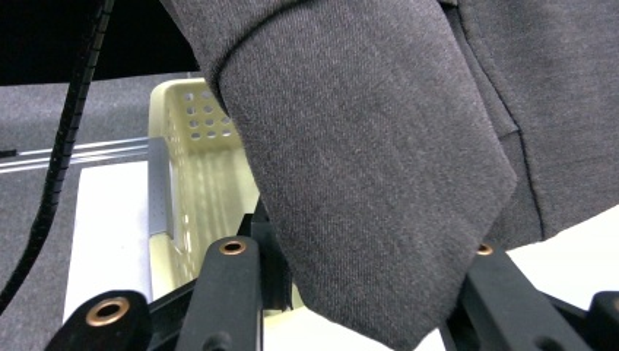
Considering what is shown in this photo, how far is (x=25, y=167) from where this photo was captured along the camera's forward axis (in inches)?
41.50

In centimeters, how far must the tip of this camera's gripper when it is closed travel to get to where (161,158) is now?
15.2

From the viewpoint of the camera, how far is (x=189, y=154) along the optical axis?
12.45 inches

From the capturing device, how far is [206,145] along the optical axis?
32.0 centimetres

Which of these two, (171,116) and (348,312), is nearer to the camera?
(348,312)

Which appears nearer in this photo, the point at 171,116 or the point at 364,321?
the point at 364,321

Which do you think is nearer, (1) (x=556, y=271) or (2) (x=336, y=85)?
(2) (x=336, y=85)

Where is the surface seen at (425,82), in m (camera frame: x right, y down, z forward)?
(0.028, -0.022, 0.076)

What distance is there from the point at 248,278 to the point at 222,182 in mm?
254

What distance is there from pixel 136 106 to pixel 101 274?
1.237 meters

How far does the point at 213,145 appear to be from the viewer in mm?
323

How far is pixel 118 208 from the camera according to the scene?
27.8cm

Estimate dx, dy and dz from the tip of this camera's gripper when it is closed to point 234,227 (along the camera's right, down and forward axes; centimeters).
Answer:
(-7.4, 3.9, 16.6)

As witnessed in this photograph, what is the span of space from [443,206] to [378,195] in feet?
0.048

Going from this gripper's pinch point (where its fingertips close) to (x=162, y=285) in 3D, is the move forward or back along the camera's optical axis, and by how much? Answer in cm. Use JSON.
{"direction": "forward", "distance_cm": 5.3}

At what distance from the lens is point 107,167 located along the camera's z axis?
0.301m

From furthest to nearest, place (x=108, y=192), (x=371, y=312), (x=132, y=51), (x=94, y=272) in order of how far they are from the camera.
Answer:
(x=132, y=51)
(x=108, y=192)
(x=94, y=272)
(x=371, y=312)

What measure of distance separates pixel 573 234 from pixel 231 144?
0.366m

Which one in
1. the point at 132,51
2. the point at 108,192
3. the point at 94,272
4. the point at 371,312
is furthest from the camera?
the point at 132,51

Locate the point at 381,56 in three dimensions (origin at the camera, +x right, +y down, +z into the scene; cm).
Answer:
(1.5, -2.5, 6.6)

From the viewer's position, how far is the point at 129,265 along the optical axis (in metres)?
0.250

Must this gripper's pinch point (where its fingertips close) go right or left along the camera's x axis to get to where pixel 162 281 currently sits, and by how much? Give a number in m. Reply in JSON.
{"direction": "left", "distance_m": 0.086}

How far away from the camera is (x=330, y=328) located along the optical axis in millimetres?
241

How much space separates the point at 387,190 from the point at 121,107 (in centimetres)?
146.6

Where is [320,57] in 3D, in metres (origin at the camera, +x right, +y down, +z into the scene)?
(0.002, -0.024, 0.066)

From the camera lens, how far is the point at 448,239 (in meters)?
0.067
